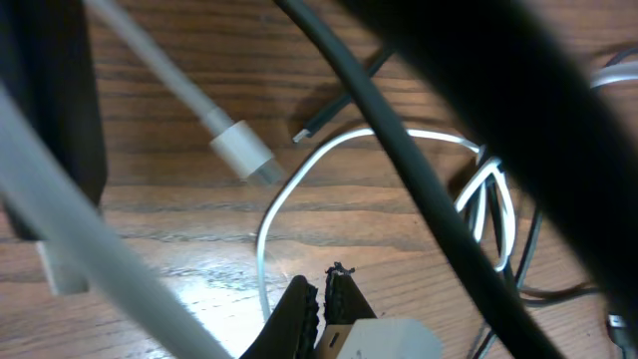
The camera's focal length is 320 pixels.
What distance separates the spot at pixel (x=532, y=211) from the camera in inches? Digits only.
7.8
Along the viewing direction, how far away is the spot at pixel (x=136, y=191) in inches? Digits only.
4.8
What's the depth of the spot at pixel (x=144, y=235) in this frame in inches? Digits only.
4.9
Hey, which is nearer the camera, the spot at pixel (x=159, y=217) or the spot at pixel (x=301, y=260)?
spot at pixel (x=159, y=217)
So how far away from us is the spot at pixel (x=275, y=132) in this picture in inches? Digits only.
5.4
